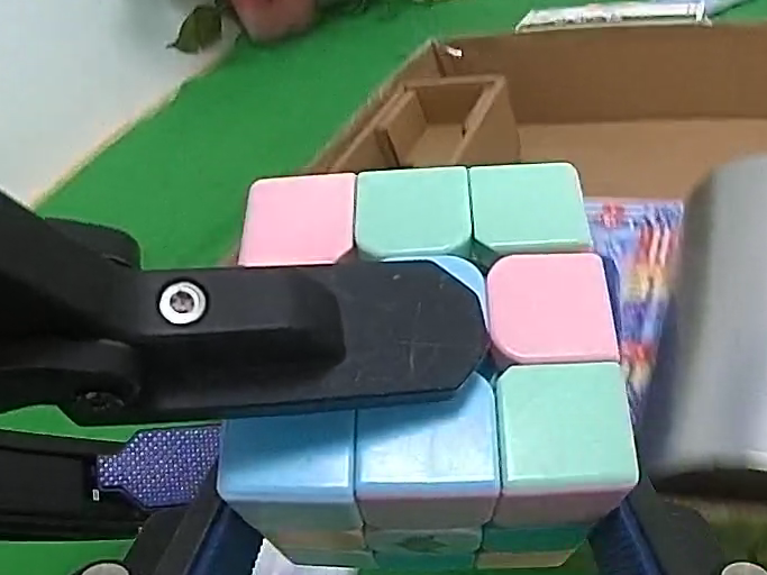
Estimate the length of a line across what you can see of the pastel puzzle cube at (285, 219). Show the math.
Actual size ≈ 1.8 cm
Endpoints: (245, 219), (354, 219)
Size in the image = 354 - 245 = 109 px
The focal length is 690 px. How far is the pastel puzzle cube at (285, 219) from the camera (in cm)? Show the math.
Distance = focal length * actual size / size in the image = 690 * 1.8 / 109 = 11.4 cm
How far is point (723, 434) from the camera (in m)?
0.19
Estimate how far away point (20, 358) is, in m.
0.07
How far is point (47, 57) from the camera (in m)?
0.82
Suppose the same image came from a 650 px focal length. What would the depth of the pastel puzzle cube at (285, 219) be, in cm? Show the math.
Distance = focal length * actual size / size in the image = 650 * 1.8 / 109 = 10.7 cm
